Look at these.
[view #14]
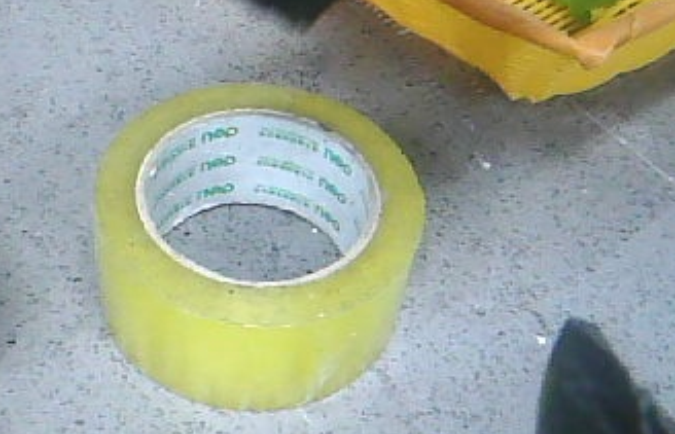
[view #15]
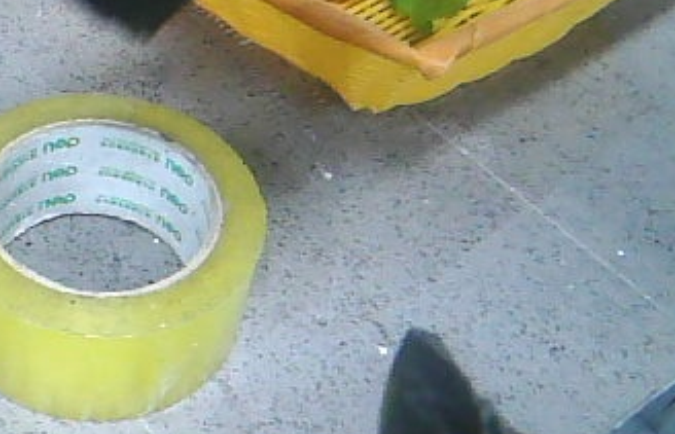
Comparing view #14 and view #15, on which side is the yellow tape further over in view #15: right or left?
left
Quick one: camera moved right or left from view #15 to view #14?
left
